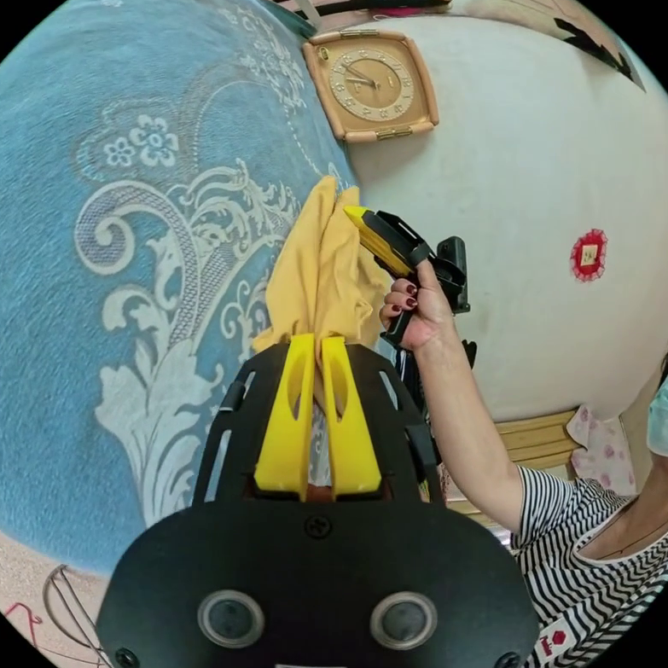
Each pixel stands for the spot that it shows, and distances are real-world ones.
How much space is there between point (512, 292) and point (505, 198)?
0.60 m

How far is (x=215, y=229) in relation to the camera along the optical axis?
7.51 inches

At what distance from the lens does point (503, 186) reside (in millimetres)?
892

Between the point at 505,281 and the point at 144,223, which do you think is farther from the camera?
the point at 505,281

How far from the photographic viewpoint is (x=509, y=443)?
202.7 cm

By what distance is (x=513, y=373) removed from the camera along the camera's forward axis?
174.6cm

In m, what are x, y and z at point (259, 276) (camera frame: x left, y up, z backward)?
(0.082, 0.065, -0.256)

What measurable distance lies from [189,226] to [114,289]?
0.09 meters

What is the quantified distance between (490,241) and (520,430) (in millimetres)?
2207

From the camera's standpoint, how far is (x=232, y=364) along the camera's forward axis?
0.649 ft

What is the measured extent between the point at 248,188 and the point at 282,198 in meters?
0.10

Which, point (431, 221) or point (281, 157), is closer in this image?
point (281, 157)

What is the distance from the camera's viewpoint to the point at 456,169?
0.91 m

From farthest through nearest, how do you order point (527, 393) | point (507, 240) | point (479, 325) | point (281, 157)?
point (527, 393) > point (479, 325) > point (507, 240) > point (281, 157)

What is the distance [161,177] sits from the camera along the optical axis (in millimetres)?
131

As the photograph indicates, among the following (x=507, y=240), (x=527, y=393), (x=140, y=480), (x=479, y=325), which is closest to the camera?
(x=140, y=480)

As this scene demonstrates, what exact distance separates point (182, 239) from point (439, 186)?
122.6 centimetres

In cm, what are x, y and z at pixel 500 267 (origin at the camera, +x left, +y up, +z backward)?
(-97.9, 39.6, -119.3)

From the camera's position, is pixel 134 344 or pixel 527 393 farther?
pixel 527 393

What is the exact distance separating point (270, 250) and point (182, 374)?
0.635 ft

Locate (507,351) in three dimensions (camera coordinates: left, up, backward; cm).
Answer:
(-135.7, -11.7, -159.9)

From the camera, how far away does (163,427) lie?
0.399ft

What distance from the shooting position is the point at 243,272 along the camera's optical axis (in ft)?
0.75
